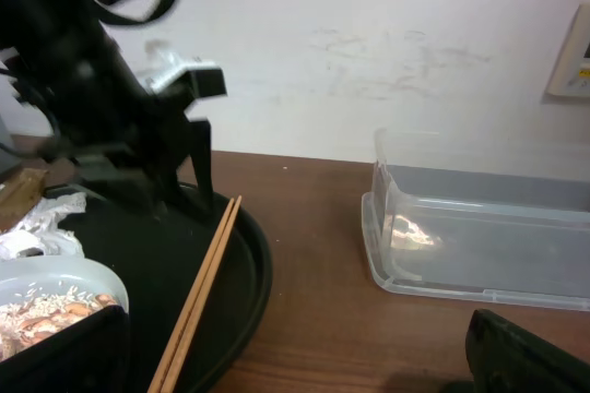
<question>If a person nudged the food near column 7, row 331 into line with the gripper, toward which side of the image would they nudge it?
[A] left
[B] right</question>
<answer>[B]</answer>
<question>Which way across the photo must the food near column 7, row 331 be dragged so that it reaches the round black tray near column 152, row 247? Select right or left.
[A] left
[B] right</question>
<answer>[B]</answer>
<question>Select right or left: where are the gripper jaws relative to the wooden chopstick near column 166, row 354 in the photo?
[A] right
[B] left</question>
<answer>[A]</answer>
